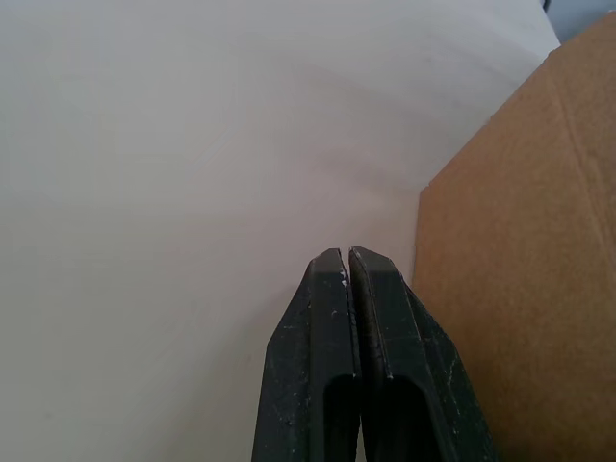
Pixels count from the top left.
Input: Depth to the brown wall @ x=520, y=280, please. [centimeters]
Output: 7.7cm
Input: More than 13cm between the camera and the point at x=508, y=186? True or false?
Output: False
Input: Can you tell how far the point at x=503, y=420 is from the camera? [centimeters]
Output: 7.1cm
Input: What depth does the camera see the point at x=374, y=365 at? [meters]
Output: 0.061m
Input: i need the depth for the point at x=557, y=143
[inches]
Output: 3.1in
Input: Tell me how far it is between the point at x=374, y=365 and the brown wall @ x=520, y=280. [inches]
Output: 1.5in
